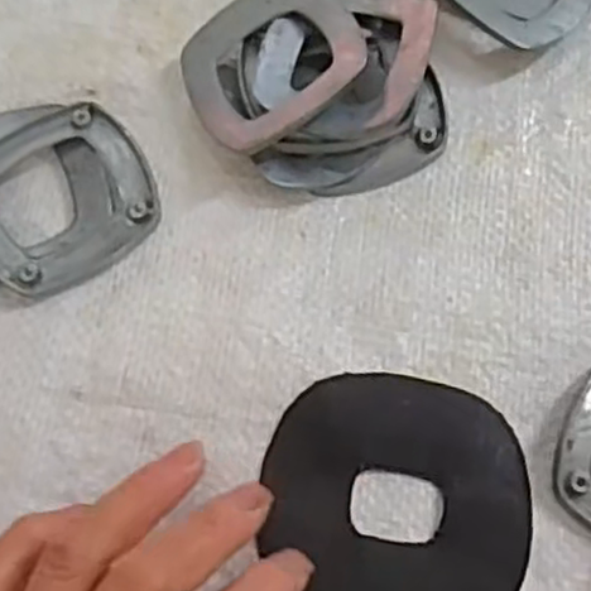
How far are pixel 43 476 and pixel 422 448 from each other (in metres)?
0.117

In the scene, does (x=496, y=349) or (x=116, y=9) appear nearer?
(x=496, y=349)

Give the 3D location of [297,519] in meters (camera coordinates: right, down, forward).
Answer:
(0.001, 0.067, 0.286)

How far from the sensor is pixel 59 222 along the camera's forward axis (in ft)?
1.035

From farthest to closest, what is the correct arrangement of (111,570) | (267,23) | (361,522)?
(267,23), (361,522), (111,570)

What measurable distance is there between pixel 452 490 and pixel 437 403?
0.027 meters

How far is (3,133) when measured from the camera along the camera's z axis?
0.314 meters

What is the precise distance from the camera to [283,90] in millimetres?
305

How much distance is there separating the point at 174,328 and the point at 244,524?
6.9 cm

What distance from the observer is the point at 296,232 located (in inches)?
12.37

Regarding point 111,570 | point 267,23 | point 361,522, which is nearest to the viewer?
point 111,570

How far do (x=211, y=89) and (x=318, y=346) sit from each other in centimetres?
9.7

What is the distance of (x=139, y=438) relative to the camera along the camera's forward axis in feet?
0.963

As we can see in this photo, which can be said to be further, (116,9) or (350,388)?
(116,9)

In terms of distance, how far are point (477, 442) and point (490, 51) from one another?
0.472 feet

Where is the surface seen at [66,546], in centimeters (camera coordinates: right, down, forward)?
(-6.0, 6.6, 25.2)

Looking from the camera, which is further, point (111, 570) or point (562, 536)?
point (562, 536)

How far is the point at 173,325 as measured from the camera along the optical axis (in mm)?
303

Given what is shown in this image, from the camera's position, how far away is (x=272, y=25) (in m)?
0.315

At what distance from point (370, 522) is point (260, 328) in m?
0.069

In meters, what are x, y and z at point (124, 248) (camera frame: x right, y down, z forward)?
(-0.057, -0.016, 0.307)

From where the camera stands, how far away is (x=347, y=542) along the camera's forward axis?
28.5cm

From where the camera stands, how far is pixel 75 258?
0.305 m
